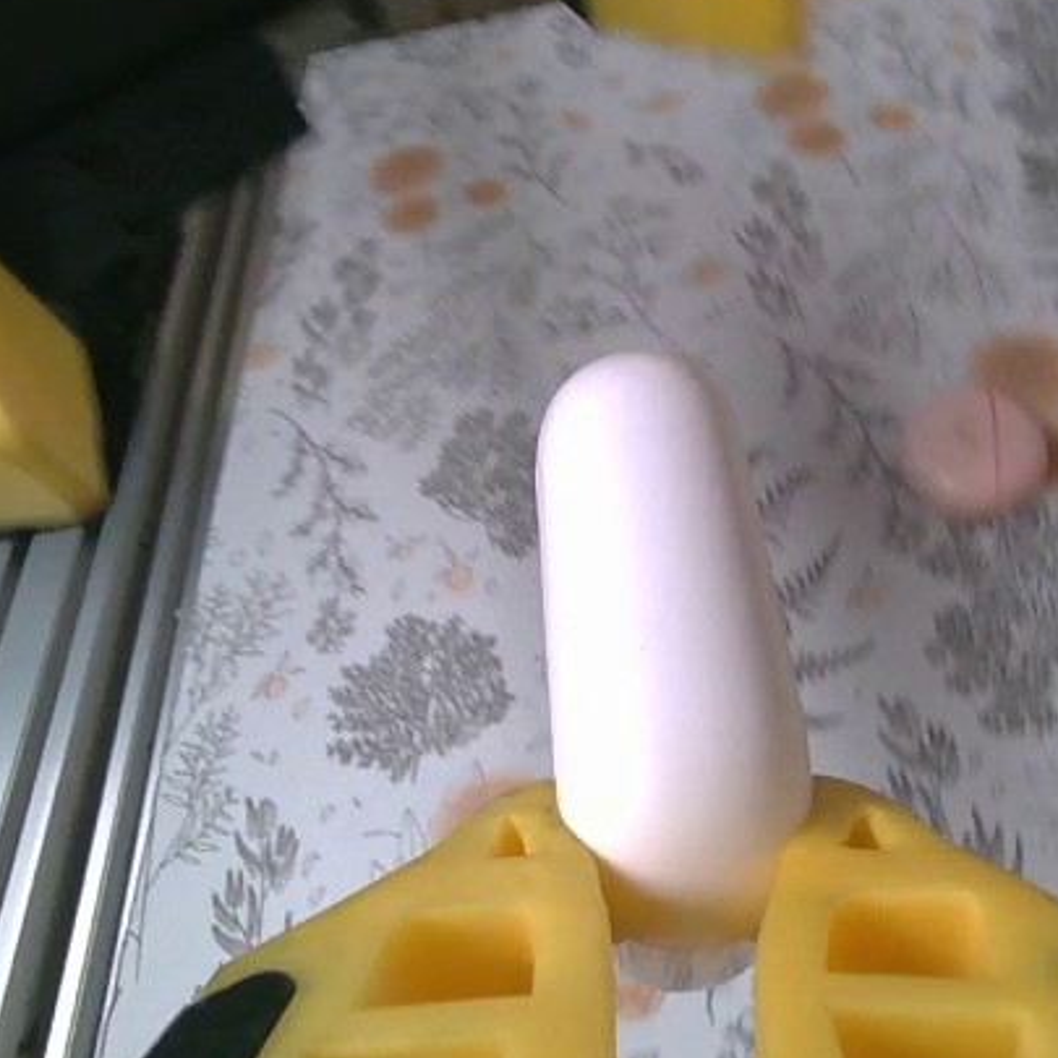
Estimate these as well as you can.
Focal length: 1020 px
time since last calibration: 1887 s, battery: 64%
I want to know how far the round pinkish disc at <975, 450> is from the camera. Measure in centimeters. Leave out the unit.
34.1
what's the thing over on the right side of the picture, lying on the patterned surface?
a round pinkish disc
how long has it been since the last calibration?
It's been 1887 seconds since the last calibration.
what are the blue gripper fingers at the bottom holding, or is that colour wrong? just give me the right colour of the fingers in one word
yellow
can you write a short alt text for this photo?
A yellow gripper holds a smooth, pale rounded object above a surface printed with grey plants and orange spots.
